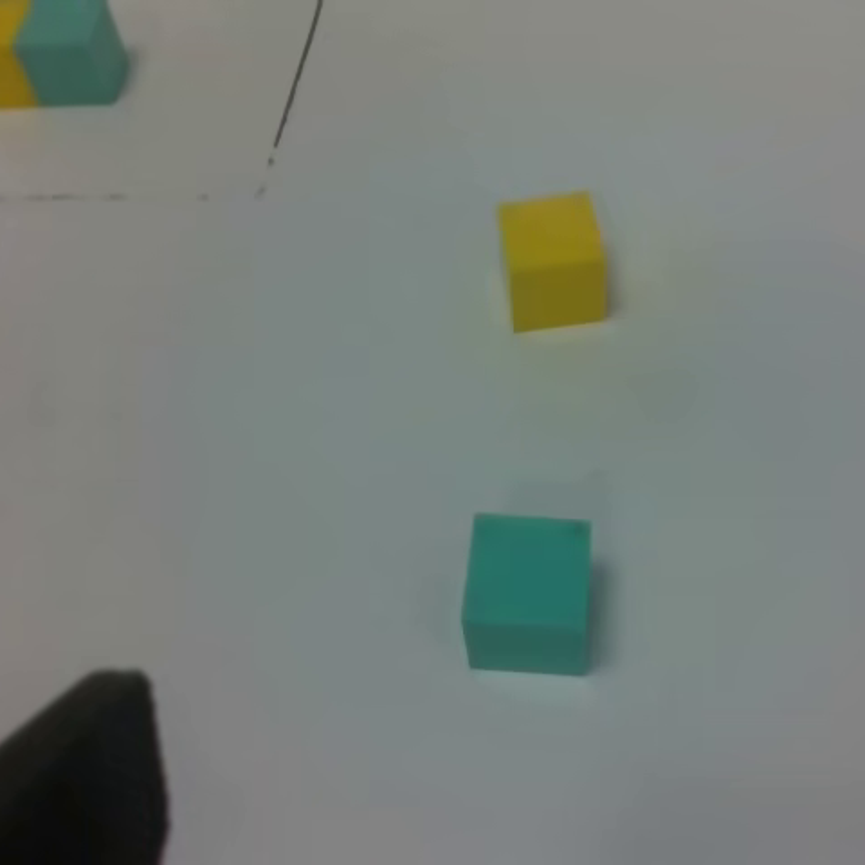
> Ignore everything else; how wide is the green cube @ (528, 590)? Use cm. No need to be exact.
4cm
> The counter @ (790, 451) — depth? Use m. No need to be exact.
0.43m
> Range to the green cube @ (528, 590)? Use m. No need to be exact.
0.36m
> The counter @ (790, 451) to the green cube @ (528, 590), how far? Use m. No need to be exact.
0.13m
